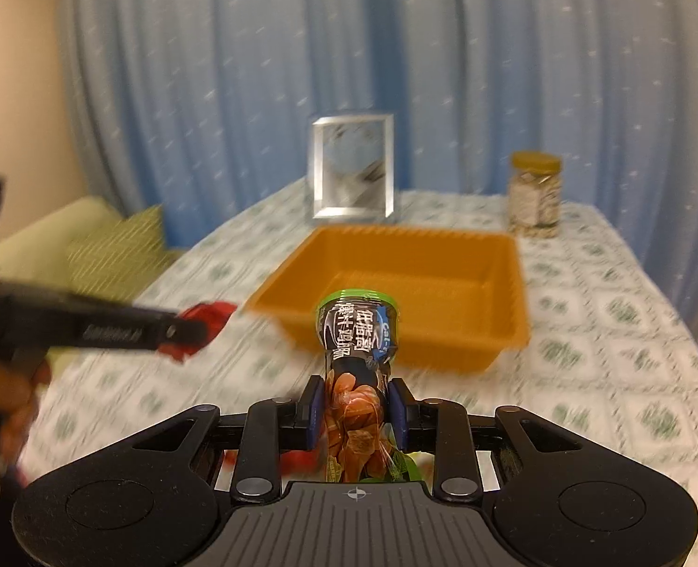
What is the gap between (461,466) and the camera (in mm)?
61

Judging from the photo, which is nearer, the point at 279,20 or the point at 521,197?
the point at 521,197

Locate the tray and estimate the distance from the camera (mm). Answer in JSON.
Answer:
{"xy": [404, 278], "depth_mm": 475}

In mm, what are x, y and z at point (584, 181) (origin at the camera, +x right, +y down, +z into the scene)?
(560, -253, 673)

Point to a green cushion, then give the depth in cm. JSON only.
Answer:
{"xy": [114, 254], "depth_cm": 91.9}

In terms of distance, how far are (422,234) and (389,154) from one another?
23.2 centimetres

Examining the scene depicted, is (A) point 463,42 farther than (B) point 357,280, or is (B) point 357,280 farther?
(A) point 463,42

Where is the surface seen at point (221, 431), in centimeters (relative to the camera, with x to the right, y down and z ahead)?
(-3.4, 3.8, 8.1)

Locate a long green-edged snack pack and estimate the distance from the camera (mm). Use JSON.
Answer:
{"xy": [357, 353], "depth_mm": 148}

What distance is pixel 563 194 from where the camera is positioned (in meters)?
0.712

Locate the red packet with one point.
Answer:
(216, 318)

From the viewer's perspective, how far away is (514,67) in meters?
0.646

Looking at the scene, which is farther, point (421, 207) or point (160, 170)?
point (160, 170)

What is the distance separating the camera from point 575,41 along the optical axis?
51.3 cm

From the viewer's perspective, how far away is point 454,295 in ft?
1.409

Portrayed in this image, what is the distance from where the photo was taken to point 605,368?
0.284 metres

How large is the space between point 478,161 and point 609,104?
1.311 ft

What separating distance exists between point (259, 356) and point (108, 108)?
1.279m

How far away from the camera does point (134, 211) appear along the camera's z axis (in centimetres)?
120.4

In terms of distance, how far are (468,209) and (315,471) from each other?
61.2 cm

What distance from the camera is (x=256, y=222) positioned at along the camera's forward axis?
0.729 metres
